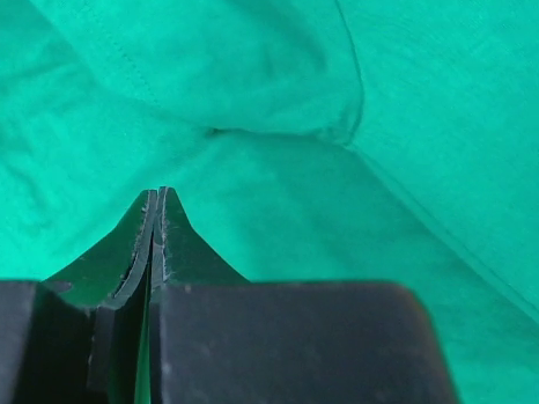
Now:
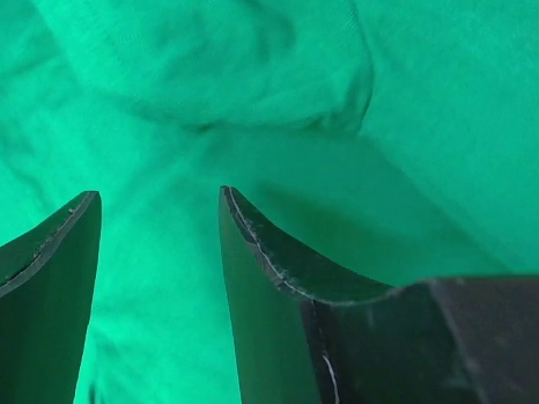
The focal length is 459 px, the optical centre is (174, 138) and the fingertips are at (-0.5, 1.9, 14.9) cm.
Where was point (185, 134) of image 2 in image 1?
[193, 139]
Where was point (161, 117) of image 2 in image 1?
[174, 121]
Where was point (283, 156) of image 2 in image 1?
[282, 162]
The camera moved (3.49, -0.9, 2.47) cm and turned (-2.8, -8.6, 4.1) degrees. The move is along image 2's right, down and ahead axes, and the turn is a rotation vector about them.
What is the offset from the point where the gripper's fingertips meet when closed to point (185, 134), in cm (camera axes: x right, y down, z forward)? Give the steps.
Same point in image 1: (193, 139)
Lens distortion: small
Corrected for the turn = (193, 139) rotated by (2.8, 8.6, -4.1) degrees = (262, 112)
Shift in x = 262 - 185 = 77 px
Pixels from centre = 262 - 174 = 88 px
Depth = (focal length * move right - pixels from centre * move ahead) / shift = (459 * 3.49 - 88 * 2.47) / 77 = (1601.91 - 217.36) / 77 = 1384.55 / 77 = 18.0 cm
Right of the camera = (x - centre x) * depth / focal length = (185 - 174) * 18.0 / 459 = 0.4 cm
Down from the camera = (y - centre y) * depth / focal length = (134 - 138) * 18.0 / 459 = -0.2 cm
From the fingertips = (right, down, depth) - fingertips = (0.4, -0.2, 18.0) - (-0.5, 1.9, 14.9) = (0.9, -2.1, 3.1) cm
Would closing now pinch that exact spot? no
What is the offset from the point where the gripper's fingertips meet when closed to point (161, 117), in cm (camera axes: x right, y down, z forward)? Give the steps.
Same point in image 1: (174, 121)
Lens distortion: small
Corrected for the turn = (174, 121) rotated by (2.8, 8.6, -4.1) degrees = (241, 96)
Shift in x = 241 - 161 = 80 px
Pixels from centre = 241 - 174 = 67 px
Depth = (focal length * move right - pixels from centre * move ahead) / shift = (459 * 3.49 - 67 * 2.47) / 80 = (1601.91 - 165.49) / 80 = 1436.42 / 80 = 18.0 cm
Right of the camera = (x - centre x) * depth / focal length = (161 - 174) * 18.0 / 459 = -0.5 cm
Down from the camera = (y - centre y) * depth / focal length = (117 - 138) * 18.0 / 459 = -0.8 cm
From the fingertips = (right, down, depth) - fingertips = (-0.5, -0.8, 18.0) - (-0.5, 1.9, 14.9) = (0.0, -2.7, 3.1) cm
Would closing now pinch that exact spot? no
